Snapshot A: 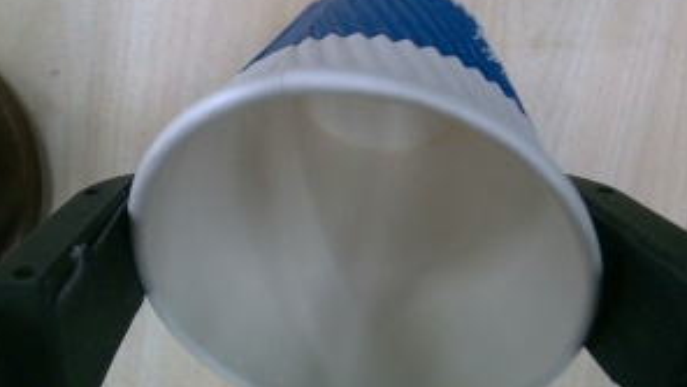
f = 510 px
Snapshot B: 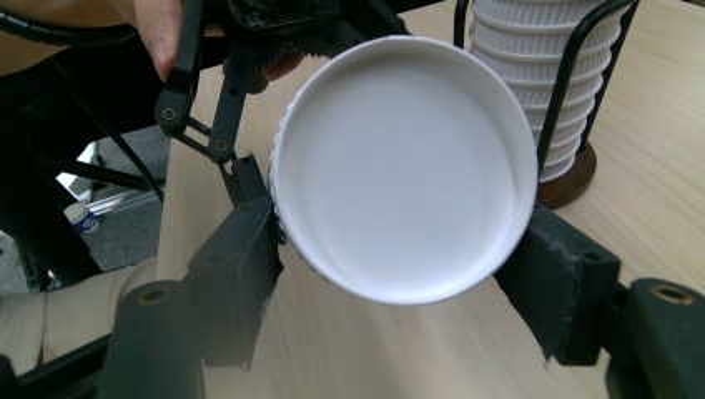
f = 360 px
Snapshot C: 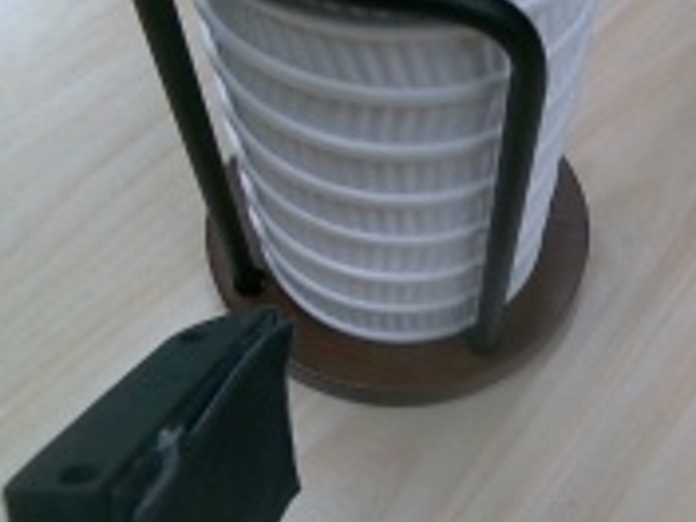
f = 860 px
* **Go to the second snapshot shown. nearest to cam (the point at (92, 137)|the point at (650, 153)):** the point at (650, 153)
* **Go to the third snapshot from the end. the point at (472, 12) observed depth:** 17.7 cm
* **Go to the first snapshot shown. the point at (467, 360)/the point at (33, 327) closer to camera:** the point at (33, 327)
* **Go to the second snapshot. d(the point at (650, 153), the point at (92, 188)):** 171.2 cm
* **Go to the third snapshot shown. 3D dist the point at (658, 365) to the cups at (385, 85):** 13.0 cm
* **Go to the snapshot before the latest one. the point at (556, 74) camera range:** 19.0 cm
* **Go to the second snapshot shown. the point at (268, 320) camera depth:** 22.3 cm
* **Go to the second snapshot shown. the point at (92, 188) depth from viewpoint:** 142.9 cm
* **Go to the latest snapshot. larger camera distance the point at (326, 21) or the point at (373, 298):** the point at (373, 298)
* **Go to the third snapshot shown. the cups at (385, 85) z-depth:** 14.7 cm
